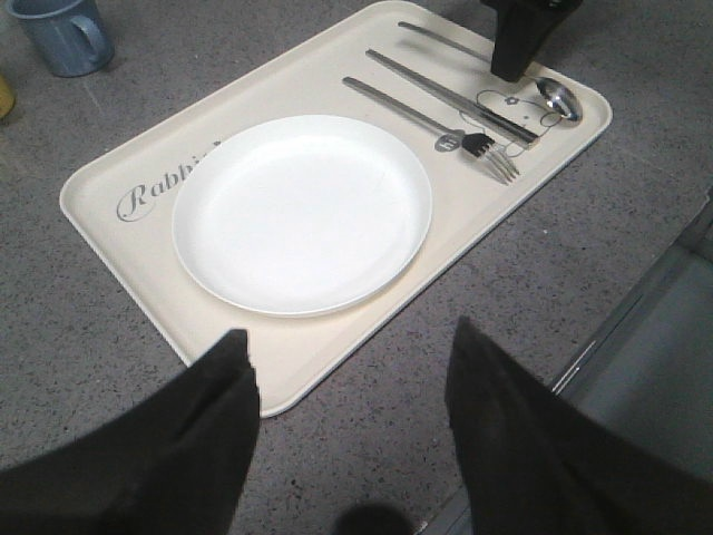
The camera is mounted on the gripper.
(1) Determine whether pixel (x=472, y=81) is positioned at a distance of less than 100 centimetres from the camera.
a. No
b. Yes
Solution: b
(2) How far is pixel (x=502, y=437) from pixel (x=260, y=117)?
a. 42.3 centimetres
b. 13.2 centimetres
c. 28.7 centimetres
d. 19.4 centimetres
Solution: a
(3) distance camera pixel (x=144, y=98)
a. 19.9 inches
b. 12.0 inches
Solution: a
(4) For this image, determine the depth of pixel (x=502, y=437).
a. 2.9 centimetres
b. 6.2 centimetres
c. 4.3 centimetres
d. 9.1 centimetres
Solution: d
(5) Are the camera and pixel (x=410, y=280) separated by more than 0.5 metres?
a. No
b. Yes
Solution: a
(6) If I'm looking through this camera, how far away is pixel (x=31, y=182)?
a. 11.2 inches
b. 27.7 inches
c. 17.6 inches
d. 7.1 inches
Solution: c
